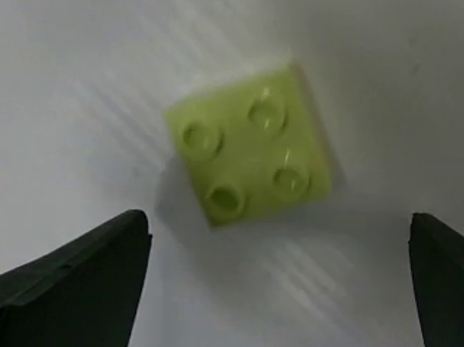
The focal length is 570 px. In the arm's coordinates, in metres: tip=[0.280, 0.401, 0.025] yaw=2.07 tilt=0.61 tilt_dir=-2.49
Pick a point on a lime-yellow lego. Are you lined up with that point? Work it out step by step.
Lime-yellow lego: at (253, 162)
Where the gripper would land, going straight down: (280, 216)
Error right in the picture ~ -0.003 m
Error up in the picture ~ 0.021 m
Picture right, in the arm's axes = (cos(yaw), sin(yaw)) = (cos(2.07), sin(2.07)) = (-0.479, 0.878)
Picture up, in the arm's axes = (-sin(yaw), cos(yaw)) = (-0.878, -0.479)
Move = error right * picture right + error up * picture up = -0.003 * (-0.479, 0.878) + 0.021 * (-0.878, -0.479) = (-0.017, -0.013) m
New position = tip + move = (0.280, 0.401) + (-0.017, -0.013) = (0.263, 0.388) m
Length of the move = sqrt((-0.017)**2 + (-0.013)**2) = 0.021 m
Lined up (within 0.02 m)? 0.021 >= 0.02, so no
